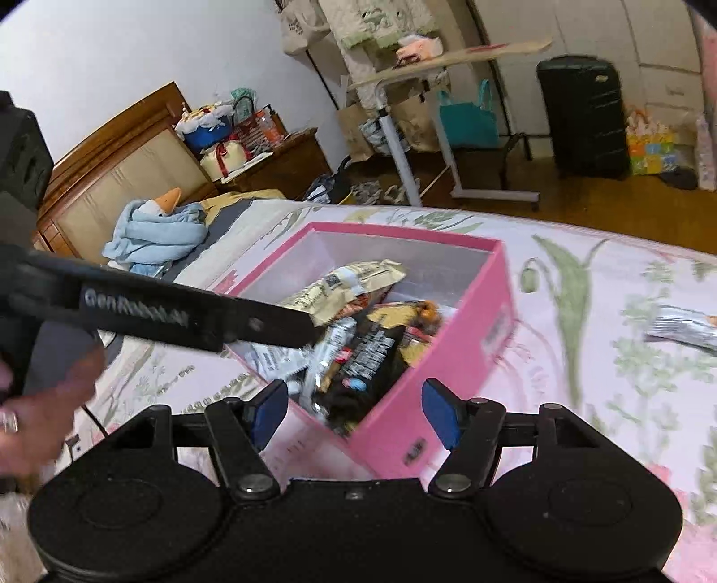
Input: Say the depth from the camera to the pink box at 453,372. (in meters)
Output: Somewhere near 0.248 meters.
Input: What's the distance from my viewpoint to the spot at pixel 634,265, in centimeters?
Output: I'd estimate 28.9 centimeters.
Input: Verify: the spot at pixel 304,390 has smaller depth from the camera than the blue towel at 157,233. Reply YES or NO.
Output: YES.
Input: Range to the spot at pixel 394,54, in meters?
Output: It's about 1.179 meters away.
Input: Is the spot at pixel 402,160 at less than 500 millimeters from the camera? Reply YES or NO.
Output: NO.
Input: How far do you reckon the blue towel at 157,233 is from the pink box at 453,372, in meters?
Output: About 1.000 meters, straight-line.
